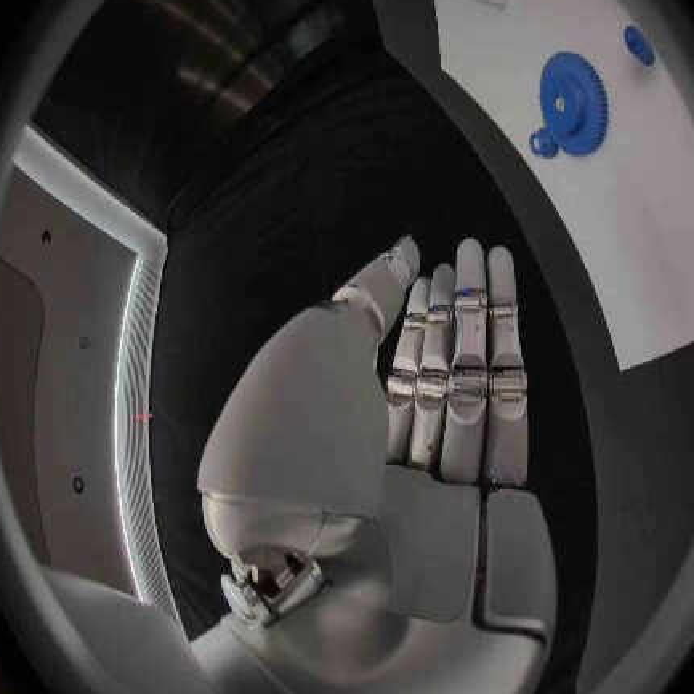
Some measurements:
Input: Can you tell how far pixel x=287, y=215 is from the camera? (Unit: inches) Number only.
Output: 31.8
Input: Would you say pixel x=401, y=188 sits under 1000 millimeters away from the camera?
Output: yes
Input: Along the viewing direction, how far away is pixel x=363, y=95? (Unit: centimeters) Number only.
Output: 77.4
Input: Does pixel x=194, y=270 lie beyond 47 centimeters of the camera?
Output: yes
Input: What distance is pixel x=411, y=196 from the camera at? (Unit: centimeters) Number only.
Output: 60.9
